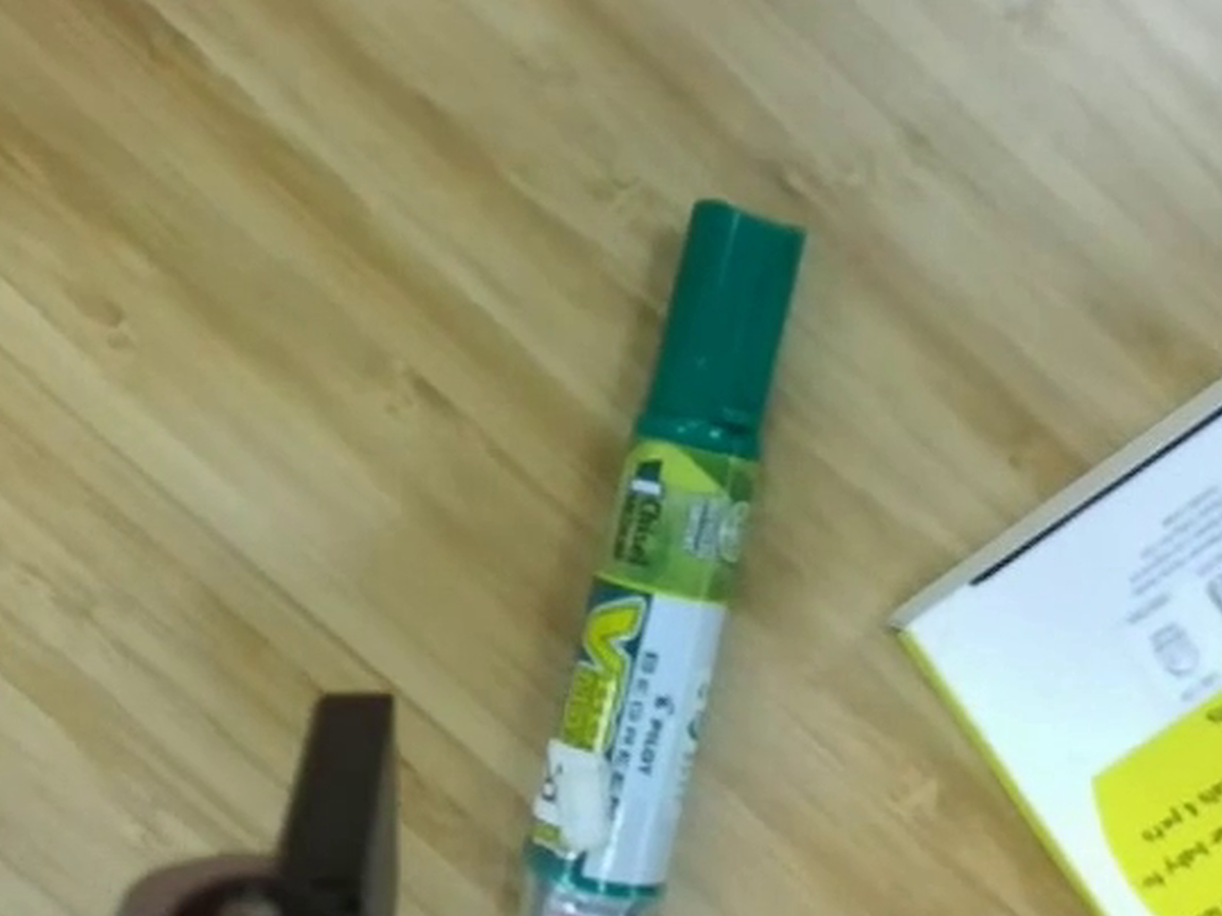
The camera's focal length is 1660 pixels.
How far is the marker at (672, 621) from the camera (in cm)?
24.8
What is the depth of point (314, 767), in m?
0.14
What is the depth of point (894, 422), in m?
0.26
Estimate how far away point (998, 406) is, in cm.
26.0
